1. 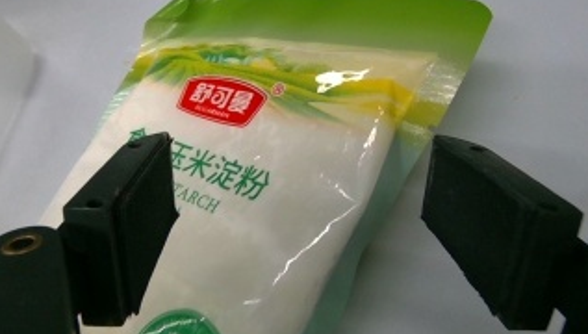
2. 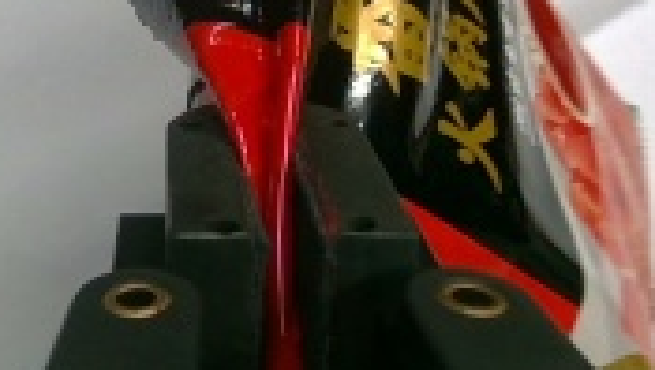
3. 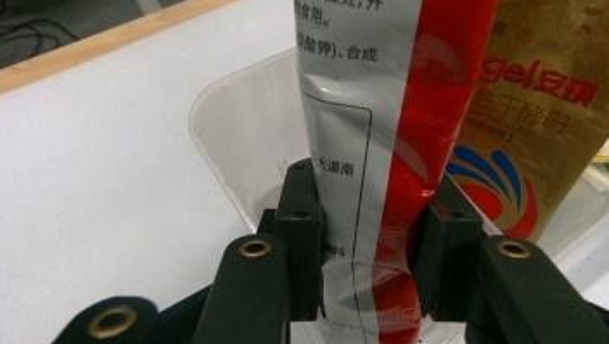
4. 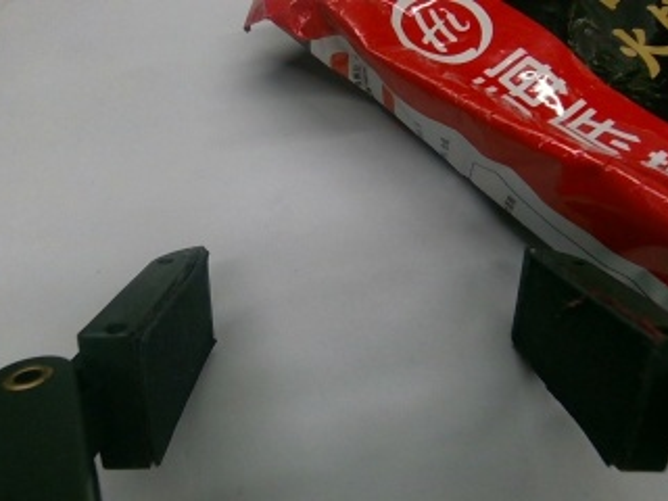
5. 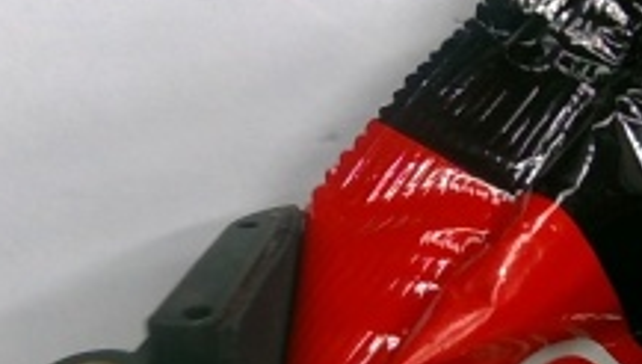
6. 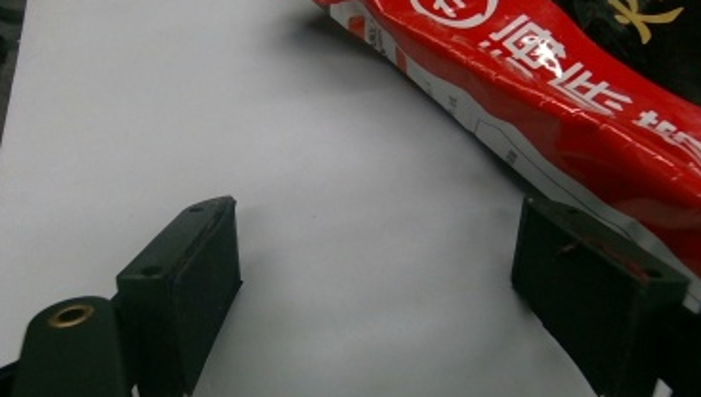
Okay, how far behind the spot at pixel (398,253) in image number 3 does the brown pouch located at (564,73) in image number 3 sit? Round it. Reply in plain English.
Seen from the camera, the brown pouch located at (564,73) in image number 3 lies further off than the spot at pixel (398,253) in image number 3 by about 0.05 m.

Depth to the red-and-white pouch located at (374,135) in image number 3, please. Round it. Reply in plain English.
From where the picture was taken, the red-and-white pouch located at (374,135) in image number 3 is about 0.07 m away.

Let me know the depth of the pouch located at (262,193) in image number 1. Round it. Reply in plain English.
The camera depth at the pouch located at (262,193) in image number 1 is 0.13 m.

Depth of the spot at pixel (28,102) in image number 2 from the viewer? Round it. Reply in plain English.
The spot at pixel (28,102) in image number 2 lies at roughly 0.22 m from the camera.

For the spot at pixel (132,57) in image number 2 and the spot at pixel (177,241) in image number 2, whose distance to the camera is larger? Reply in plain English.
Depth comparison of the spot at pixel (132,57) in image number 2 and the spot at pixel (177,241) in image number 2: the farther is the spot at pixel (132,57) in image number 2.

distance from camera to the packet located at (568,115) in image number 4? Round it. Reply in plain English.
The camera is separated from the packet located at (568,115) in image number 4 by 0.11 m.

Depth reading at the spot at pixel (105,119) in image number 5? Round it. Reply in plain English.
The picture puts the spot at pixel (105,119) in image number 5 at a depth of 0.12 m.

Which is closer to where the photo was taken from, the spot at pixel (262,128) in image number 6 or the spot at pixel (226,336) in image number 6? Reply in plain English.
In the depth comparison of the spot at pixel (262,128) in image number 6 and the spot at pixel (226,336) in image number 6, the closer one is the spot at pixel (226,336) in image number 6.

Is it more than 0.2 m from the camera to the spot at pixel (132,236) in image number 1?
no

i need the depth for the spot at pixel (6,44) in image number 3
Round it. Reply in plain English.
The distance from the camera to the spot at pixel (6,44) in image number 3 is 1.35 m.

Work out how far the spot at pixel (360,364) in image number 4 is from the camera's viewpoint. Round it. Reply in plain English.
In camera coordinates, the spot at pixel (360,364) in image number 4 has a depth of 0.11 m.

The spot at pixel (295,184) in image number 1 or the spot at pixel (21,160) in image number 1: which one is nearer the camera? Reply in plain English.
Of the spot at pixel (295,184) in image number 1 and the spot at pixel (21,160) in image number 1, the shallower in depth is the spot at pixel (295,184) in image number 1.

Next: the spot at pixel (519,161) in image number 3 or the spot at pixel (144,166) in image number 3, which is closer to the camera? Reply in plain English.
Between the spot at pixel (519,161) in image number 3 and the spot at pixel (144,166) in image number 3, the one closer to the camera is the spot at pixel (519,161) in image number 3.

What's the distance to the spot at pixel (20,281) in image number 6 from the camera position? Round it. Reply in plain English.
The estimated depth of the spot at pixel (20,281) in image number 6 from the camera is 0.11 m.

